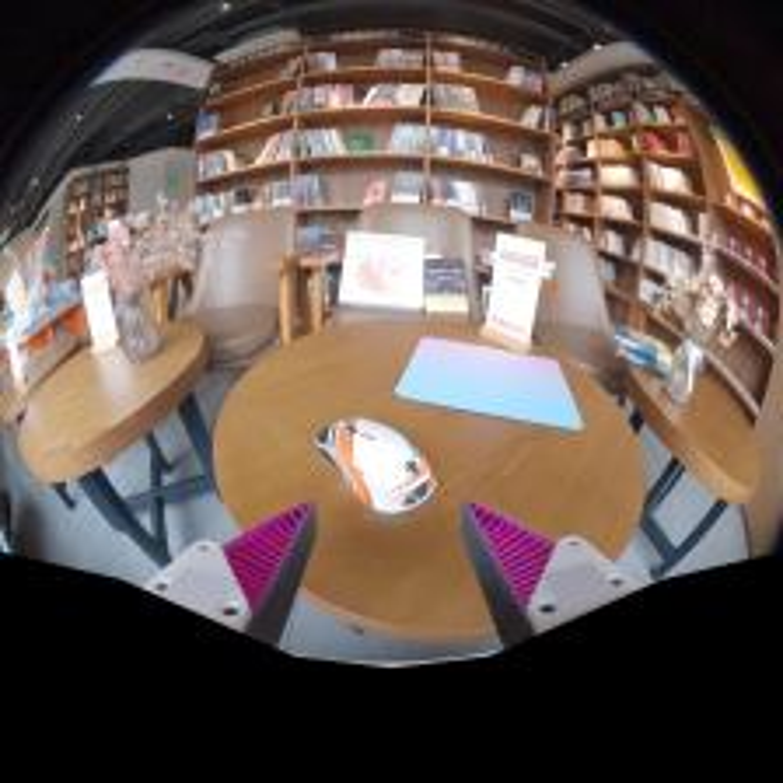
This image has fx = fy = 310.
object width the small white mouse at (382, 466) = 6.7 cm
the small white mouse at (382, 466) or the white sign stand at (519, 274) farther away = the white sign stand
